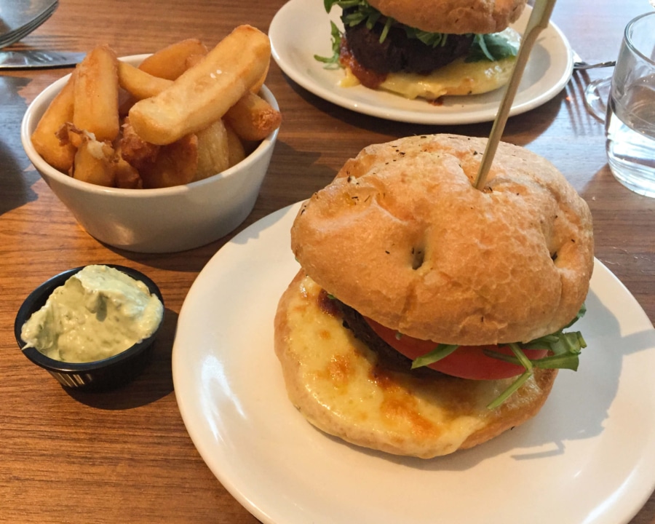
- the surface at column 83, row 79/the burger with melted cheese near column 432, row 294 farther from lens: surface at column 83, row 79
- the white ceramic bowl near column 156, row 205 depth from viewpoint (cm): 36
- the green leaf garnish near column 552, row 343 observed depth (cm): 31
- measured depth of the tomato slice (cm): 31
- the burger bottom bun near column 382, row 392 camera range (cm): 32
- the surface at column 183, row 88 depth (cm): 34
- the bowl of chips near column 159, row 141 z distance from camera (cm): 33
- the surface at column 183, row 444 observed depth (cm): 32
